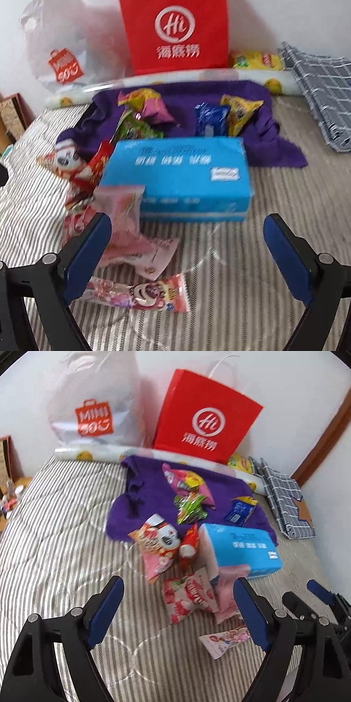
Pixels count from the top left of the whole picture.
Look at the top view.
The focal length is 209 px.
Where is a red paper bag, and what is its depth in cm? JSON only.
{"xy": [177, 25], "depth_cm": 37.9}
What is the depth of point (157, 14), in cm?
36.3
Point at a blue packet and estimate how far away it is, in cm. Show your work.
Location: (211, 120)
Edge pixels: (196, 119), (226, 119)
Apparent size = 226 − 196 = 30 px
Real size ≈ 4.5 cm
Depth = focal length × real size ÷ apparent size = 209 × 4.5 ÷ 30 = 31.4 cm
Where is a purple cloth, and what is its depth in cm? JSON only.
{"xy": [184, 103], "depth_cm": 41.4}
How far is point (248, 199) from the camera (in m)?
0.189
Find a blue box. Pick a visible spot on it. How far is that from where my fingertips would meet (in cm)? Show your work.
Where the fingertips would meet: at (189, 216), depth ≈ 12.9 cm
Blue box: at (184, 178), depth ≈ 20.2 cm
Forward = object depth − fingertip depth = 20.2 − 12.9 = 7.3 cm
Right of the fingertips ≈ -0.4 cm
Down from the fingertips ≈ -1.8 cm
Distance = √(forward² + right² + down²) = √(7.3² + (-0.4)² + (-1.8)²) = 7.5 cm
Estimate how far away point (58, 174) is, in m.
0.234
